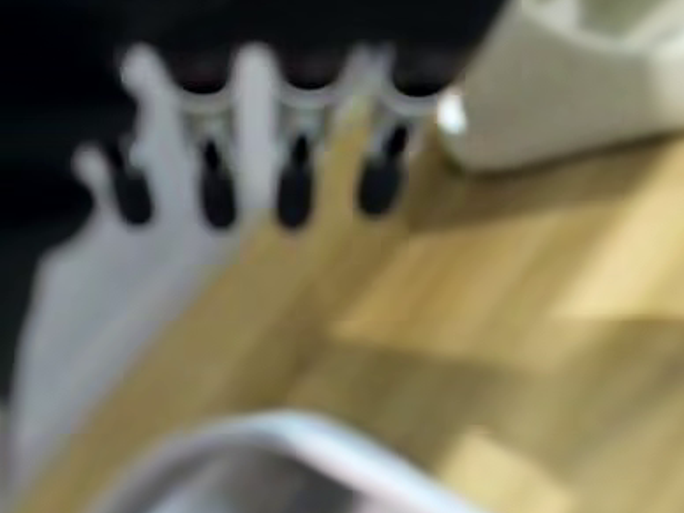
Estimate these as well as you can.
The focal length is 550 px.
Looking at this photo, what's the depth of the point at (87, 124)?
7 centimeters.
What's the distance from my viewpoint to the point at (78, 166)?
7 centimeters.
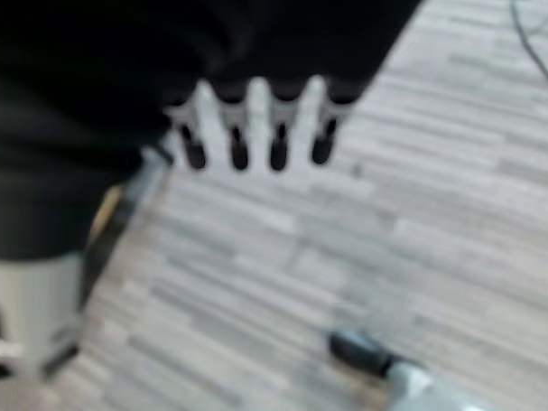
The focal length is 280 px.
Looking at this photo, what's the depth of the point at (478, 93)?
74 centimeters.
What's the distance from my viewpoint to the point at (264, 331)?
63 centimeters.
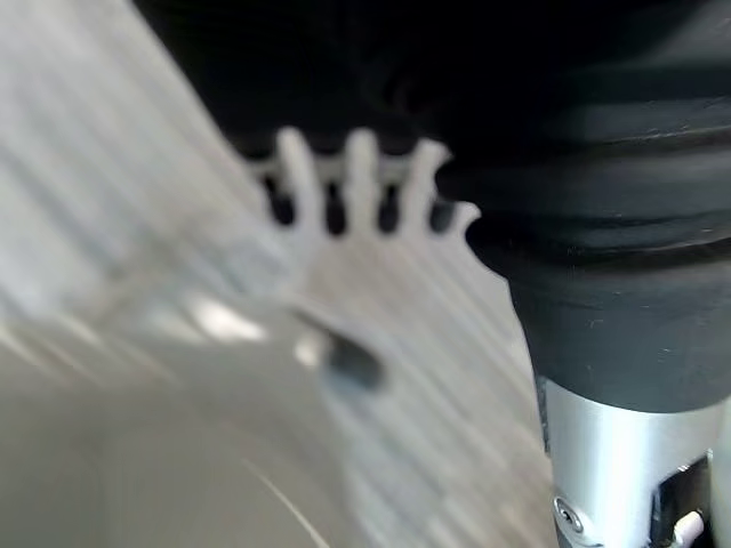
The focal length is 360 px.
Looking at this photo, what's the depth of the point at (251, 288)?
56 centimeters.
What's the distance from my viewpoint to the point at (570, 299)?
8 centimeters.
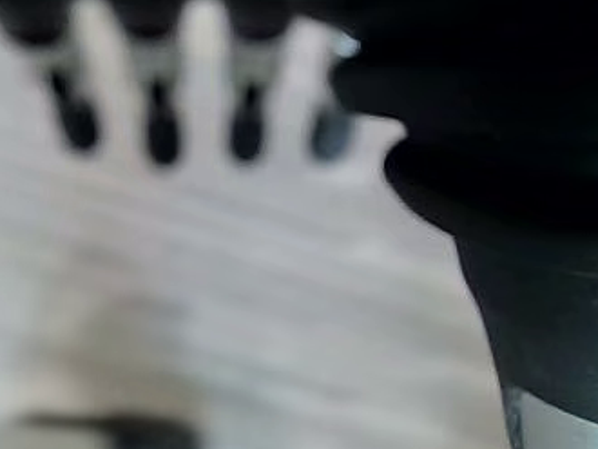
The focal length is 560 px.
Looking at this photo, what's the depth of the point at (261, 435)?
58 centimeters.
What's the distance from my viewpoint to the point at (540, 136)?
7 centimeters.
